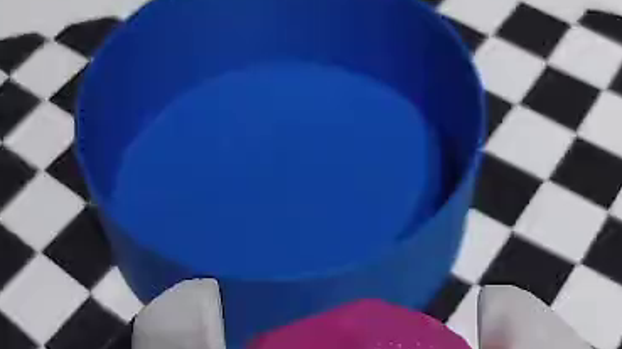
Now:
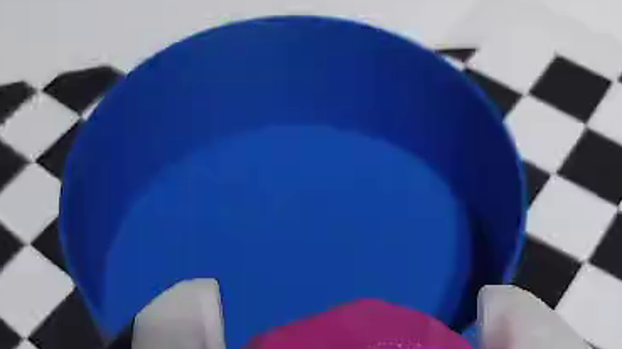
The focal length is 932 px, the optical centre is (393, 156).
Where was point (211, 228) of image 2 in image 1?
[207, 153]
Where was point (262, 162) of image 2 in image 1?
[253, 96]
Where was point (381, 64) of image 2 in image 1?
[359, 4]
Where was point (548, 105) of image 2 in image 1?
[511, 44]
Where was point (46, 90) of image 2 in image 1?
[57, 38]
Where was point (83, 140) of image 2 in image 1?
[95, 69]
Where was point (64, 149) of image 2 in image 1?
[75, 88]
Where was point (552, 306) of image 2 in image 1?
[514, 217]
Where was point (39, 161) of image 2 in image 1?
[52, 99]
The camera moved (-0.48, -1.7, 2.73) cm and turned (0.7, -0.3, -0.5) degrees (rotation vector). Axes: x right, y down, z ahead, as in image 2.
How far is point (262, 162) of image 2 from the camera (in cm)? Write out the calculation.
Same point in image 1: (253, 96)
Lens distortion: small
Corrected for the turn = (253, 96) rotated by (-0.7, 0.3, 0.5) degrees = (259, 106)
Parallax in y = 106 - 162 = -56 px
Pixels from centre = 106 - 156 = -50 px
Depth = (focal length · move down - pixels from centre · move ahead) / parallax = (932 · (-1.7) - (-50) · 2.73) / (-56) = (-1584.4 - (-136.5)) / (-56) = -1447.9 / (-56) = 25.9 cm
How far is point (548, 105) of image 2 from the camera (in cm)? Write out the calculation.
Same point in image 1: (511, 44)
Lens distortion: small
Corrected for the turn = (511, 44) rotated by (-0.7, 0.3, 0.5) degrees = (517, 57)
Parallax in y = 57 - 105 = -48 px
Pixels from centre = 57 - 156 = -99 px
Depth = (focal length · move down - pixels from centre · move ahead) / parallax = (932 · (-1.7) - (-99) · 2.73) / (-48) = (-1584.4 - (-270.27)) / (-48) = -1314.13 / (-48) = 27.4 cm
